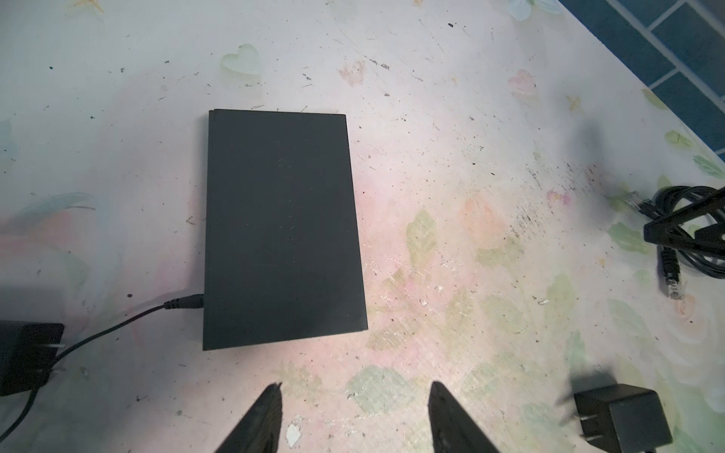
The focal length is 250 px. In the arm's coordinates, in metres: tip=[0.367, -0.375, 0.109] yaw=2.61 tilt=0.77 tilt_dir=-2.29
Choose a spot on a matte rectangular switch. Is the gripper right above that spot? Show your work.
Matte rectangular switch: at (282, 227)
Spot straight below the gripper: (327, 361)
Error right in the image ≈ -0.035 m
Error up in the image ≈ 0.084 m
Image right, in the arm's axes = (cos(yaw), sin(yaw)) = (cos(2.61), sin(2.61)) = (-0.862, 0.507)
Image up, in the arm's axes = (-sin(yaw), cos(yaw)) = (-0.507, -0.862)
Move = error right × image right + error up × image up = -0.035 × (-0.862, 0.507) + 0.084 × (-0.507, -0.862) = (-0.012, -0.090) m
New position = tip + move = (0.367, -0.375) + (-0.012, -0.090) = (0.355, -0.465) m
Length of the move = √((-0.012)² + (-0.090)²) = 0.091 m
Lined up (within 0.02 m)? 0.091 ≥ 0.02, so no
